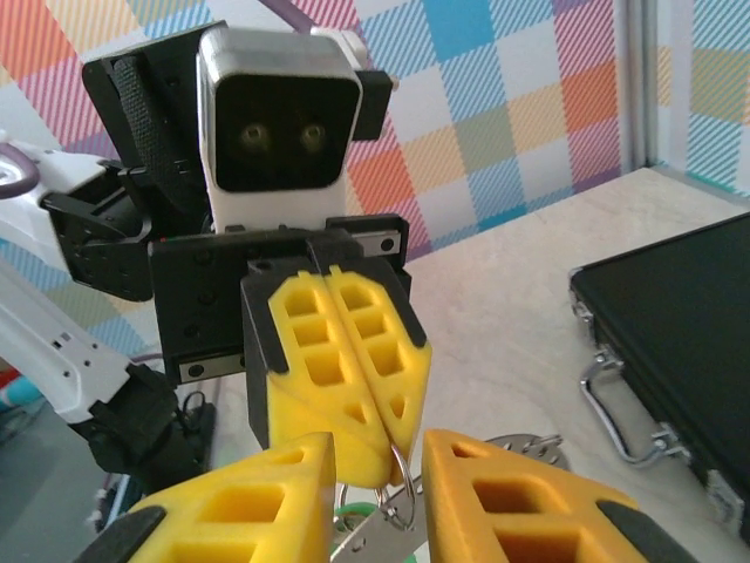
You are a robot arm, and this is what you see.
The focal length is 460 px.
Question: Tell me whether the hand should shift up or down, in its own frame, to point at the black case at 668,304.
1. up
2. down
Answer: 2

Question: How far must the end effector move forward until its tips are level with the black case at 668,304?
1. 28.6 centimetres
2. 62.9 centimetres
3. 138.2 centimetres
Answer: 1

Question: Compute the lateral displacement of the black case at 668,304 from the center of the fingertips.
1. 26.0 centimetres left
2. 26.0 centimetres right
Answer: 2

